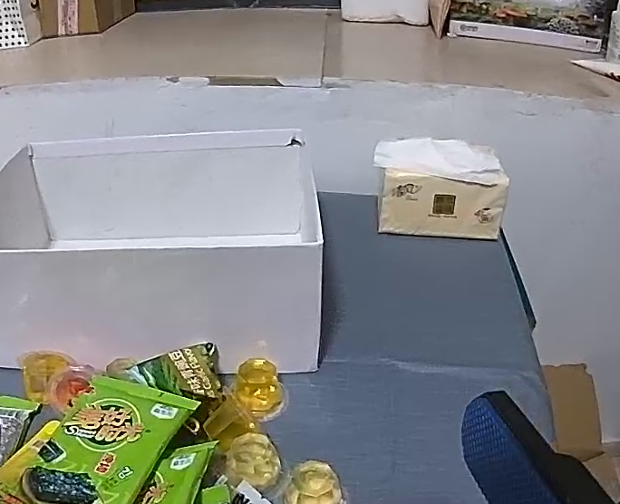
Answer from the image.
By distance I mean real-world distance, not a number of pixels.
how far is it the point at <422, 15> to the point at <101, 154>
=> I'd say 679 millimeters.
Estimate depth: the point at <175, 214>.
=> 568 millimeters from the camera.
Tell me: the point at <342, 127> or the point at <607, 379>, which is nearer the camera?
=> Going with the point at <342, 127>.
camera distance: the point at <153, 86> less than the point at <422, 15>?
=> Yep
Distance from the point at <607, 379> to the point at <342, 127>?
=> Somewhere around 677 millimeters.
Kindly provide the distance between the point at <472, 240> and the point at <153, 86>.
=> About 430 millimeters, straight-line.
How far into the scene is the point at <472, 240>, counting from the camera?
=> Somewhere near 596 millimeters.
